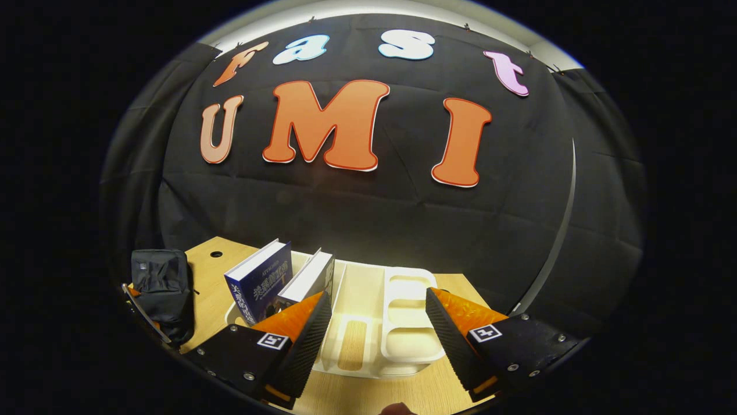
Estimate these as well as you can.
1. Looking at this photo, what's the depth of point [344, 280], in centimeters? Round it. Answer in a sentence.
The depth of point [344, 280] is 36 centimeters.
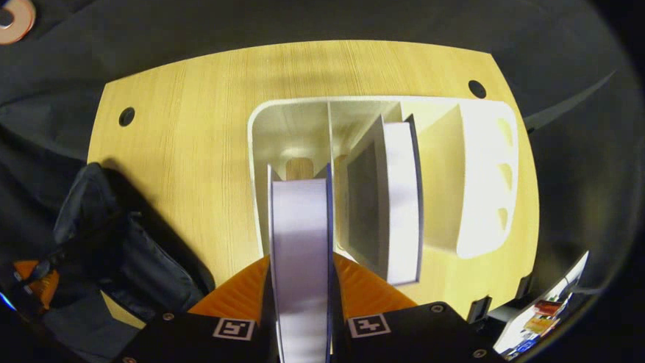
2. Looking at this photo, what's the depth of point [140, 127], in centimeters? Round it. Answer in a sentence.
The depth of point [140, 127] is 42 centimeters.
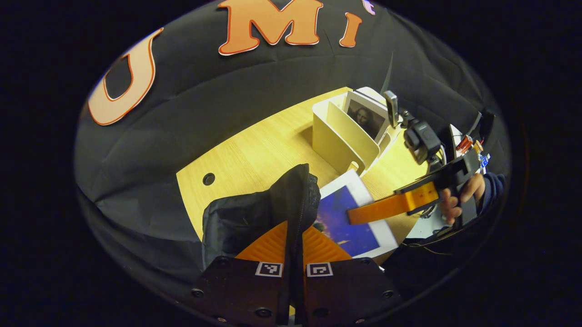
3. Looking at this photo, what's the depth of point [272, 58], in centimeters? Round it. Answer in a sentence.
The depth of point [272, 58] is 35 centimeters.
